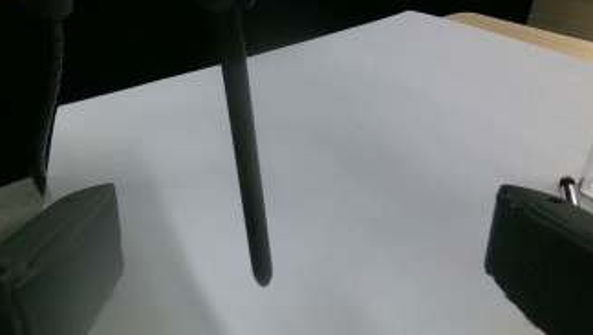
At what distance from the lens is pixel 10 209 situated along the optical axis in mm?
1305

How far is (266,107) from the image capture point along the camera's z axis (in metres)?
0.39

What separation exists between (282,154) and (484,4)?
3.395ft

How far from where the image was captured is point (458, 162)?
0.29 metres

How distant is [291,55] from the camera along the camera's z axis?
493 millimetres

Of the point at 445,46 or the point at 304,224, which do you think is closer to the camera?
the point at 304,224

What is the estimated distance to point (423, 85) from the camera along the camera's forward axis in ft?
1.29

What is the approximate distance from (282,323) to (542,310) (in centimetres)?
14.1

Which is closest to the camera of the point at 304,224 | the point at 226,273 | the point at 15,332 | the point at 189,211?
the point at 15,332

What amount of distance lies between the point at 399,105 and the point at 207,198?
0.635 feet

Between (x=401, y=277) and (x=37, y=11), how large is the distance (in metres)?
0.23

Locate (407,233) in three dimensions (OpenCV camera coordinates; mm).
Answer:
(65, 39, 241)

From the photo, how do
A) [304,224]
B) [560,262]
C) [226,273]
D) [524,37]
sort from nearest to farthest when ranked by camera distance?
[560,262]
[226,273]
[304,224]
[524,37]

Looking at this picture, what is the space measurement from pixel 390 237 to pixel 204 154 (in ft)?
0.56

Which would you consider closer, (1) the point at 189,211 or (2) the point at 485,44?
(1) the point at 189,211

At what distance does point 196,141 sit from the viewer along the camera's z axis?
1.147ft

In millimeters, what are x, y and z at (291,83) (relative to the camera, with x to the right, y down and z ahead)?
(-6, -91, 430)

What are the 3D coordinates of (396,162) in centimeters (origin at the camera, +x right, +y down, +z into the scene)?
(7.3, -0.4, 29.8)

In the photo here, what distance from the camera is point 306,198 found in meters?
0.28

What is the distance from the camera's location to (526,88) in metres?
0.37

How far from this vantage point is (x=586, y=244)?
0.07 metres

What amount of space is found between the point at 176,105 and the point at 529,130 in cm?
32.3

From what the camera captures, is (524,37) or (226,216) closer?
(226,216)
